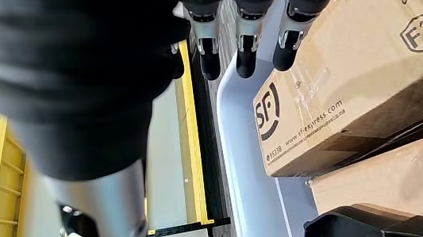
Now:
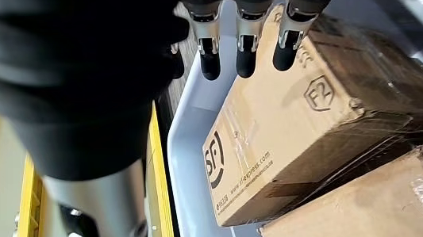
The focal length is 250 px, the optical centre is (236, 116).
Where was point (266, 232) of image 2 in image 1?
[316, 185]
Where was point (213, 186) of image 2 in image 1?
[263, 138]
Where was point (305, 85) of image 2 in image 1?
[403, 23]
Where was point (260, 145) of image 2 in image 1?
[330, 94]
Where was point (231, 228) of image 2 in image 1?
[276, 180]
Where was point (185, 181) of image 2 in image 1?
[233, 132]
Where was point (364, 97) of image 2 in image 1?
out of view
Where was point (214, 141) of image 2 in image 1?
[269, 93]
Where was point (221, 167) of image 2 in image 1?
[276, 119]
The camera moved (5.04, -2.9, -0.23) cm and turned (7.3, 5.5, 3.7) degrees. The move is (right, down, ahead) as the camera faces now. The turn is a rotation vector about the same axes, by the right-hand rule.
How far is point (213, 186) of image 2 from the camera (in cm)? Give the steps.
Same point in image 1: (263, 138)
Lens distortion: small
With the camera's turn undone = (263, 138) rotated by (-7.3, -5.5, -3.7) degrees = (242, 169)
Disparity in x = 242 - 213 = 29 px
Pixels from centre = 242 - 236 = 6 px
Depth = (focal length * move right - pixels from centre * move ahead) / disparity = (250 * 5.04 - 6 * (-0.23)) / 29 = (1260 - (-1.38)) / 29 = 1261.38 / 29 = 43.5 cm
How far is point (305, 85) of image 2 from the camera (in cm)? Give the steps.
Same point in image 1: (403, 23)
Lens distortion: small
With the camera's turn undone = (403, 23) rotated by (-7.3, -5.5, -3.7) degrees = (360, 53)
Disparity in x = 360 - 305 = 55 px
Pixels from centre = 360 - 236 = 124 px
Depth = (focal length * move right - pixels from centre * move ahead) / disparity = (250 * 5.04 - 124 * (-0.23)) / 55 = (1260 - (-28.52)) / 55 = 1288.52 / 55 = 23.4 cm
